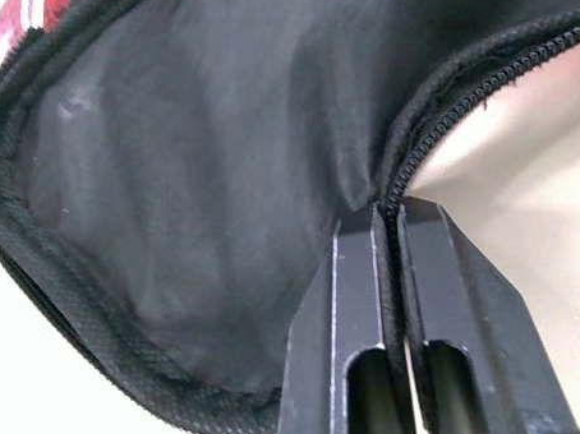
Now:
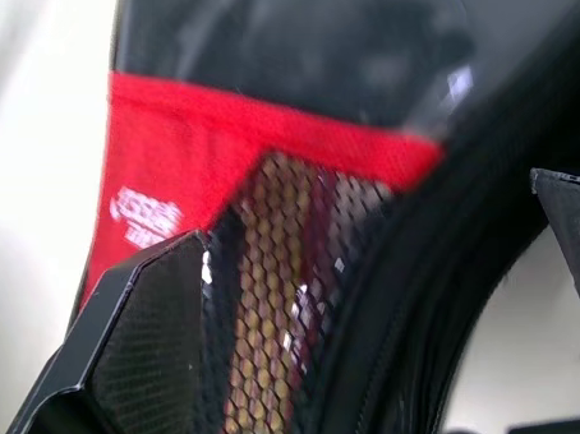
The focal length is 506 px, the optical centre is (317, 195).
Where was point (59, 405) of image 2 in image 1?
on the gripper
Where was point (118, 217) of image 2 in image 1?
out of view
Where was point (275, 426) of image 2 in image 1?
out of view
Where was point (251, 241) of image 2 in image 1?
out of view
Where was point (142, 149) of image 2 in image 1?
out of view
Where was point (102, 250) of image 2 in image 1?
out of view
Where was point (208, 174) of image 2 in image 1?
out of view
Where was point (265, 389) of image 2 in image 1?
out of view
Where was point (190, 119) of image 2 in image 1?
out of view
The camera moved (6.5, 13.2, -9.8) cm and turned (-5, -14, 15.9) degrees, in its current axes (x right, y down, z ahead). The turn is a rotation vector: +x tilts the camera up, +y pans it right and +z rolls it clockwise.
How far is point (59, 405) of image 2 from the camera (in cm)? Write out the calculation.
In image 1: it moves with the camera, so can't triangulate
Depth ≈ 5.9 cm
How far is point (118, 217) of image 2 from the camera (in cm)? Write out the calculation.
In image 1: out of view, so can't triangulate
Depth ≈ 14.0 cm
